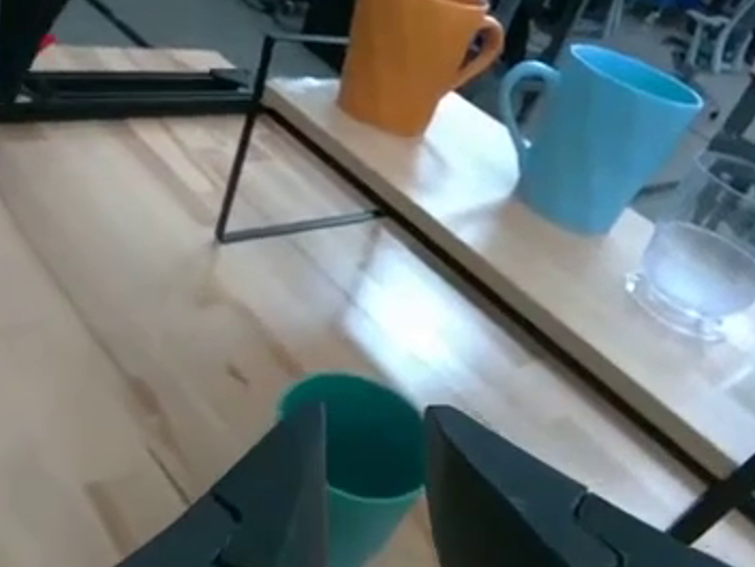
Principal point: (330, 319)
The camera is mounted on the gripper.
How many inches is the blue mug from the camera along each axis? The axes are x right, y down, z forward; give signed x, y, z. (6.8, -4.7, 16.2)
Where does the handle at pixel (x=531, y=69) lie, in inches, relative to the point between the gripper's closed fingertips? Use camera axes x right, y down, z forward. (4.7, -6.7, 12.9)
